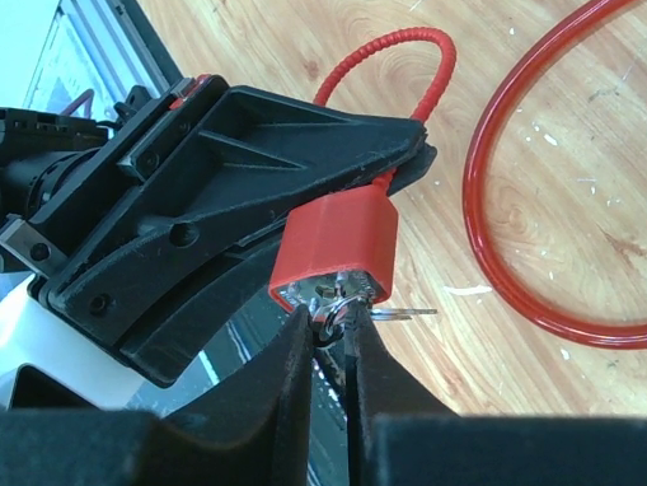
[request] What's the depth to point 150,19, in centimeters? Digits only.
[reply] 57.6
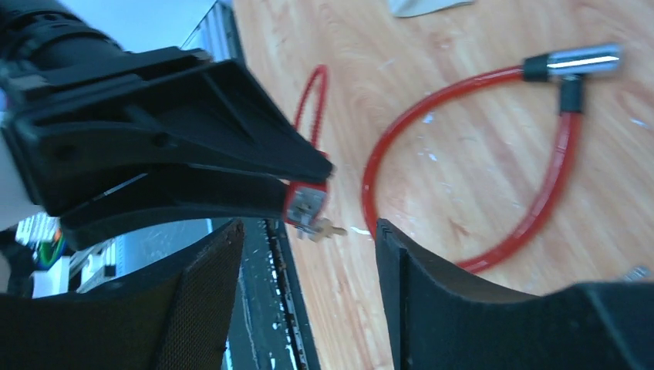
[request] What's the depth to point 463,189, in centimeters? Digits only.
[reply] 30.6
